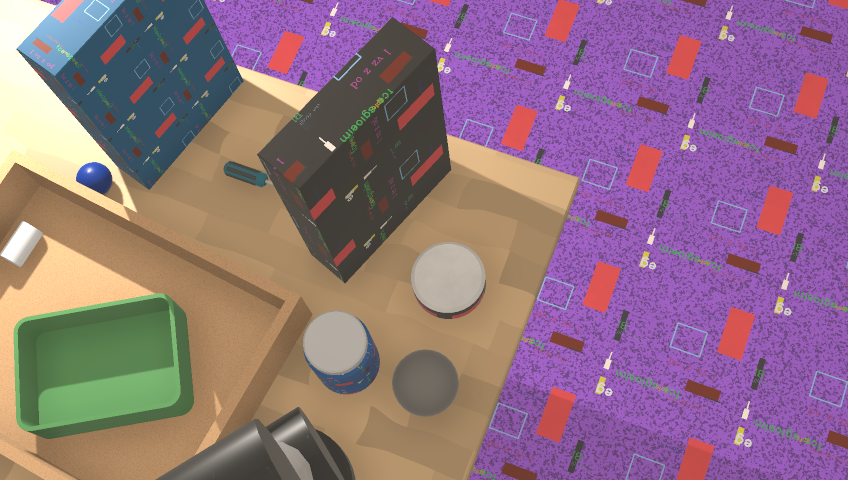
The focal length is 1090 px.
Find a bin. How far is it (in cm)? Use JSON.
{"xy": [102, 366], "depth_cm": 126.4}
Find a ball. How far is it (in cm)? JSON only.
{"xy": [95, 177], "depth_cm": 130.7}
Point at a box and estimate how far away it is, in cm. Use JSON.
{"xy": [363, 150], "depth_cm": 106.4}
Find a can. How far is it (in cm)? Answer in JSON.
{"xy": [448, 280], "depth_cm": 123.6}
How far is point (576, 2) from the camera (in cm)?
228.8
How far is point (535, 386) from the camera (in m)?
2.024
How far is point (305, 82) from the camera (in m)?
2.274
